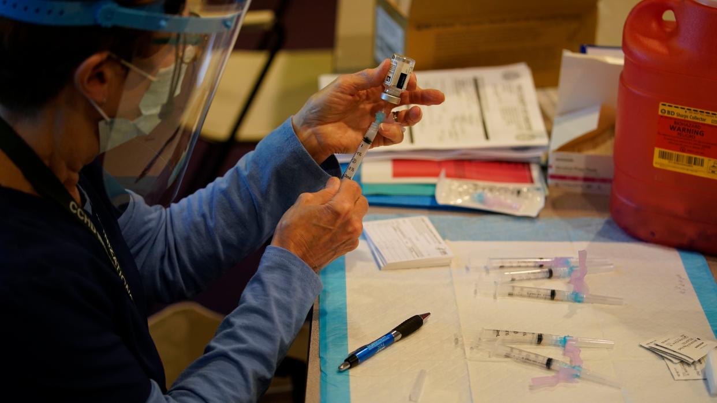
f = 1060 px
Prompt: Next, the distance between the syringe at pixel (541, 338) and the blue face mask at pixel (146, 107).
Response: 48.7 centimetres

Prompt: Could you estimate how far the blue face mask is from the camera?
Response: 105.0 centimetres

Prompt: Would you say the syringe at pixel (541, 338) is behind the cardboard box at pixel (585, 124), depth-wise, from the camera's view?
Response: no

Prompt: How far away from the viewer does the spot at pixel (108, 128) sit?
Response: 103.6 centimetres

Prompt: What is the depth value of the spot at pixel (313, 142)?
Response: 126.9 centimetres

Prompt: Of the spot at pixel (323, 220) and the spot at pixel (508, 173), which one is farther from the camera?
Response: the spot at pixel (508, 173)

